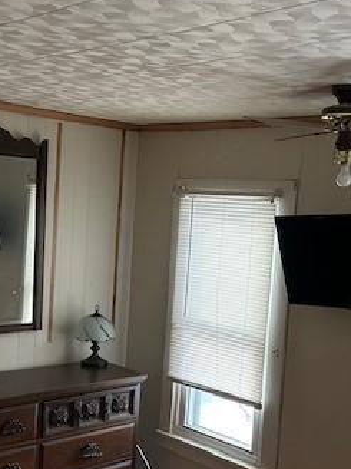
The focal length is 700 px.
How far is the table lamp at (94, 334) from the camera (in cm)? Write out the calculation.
Endpoints: (97, 306), (96, 368)
Actual size ≈ 35.7 cm
Size in the image = √((97 - 96)² + (368 - 306)²) = 62 px
Distance from the camera = focal length × actual size / size in the image = 700 × 35.7 / 62 = 403.1 cm
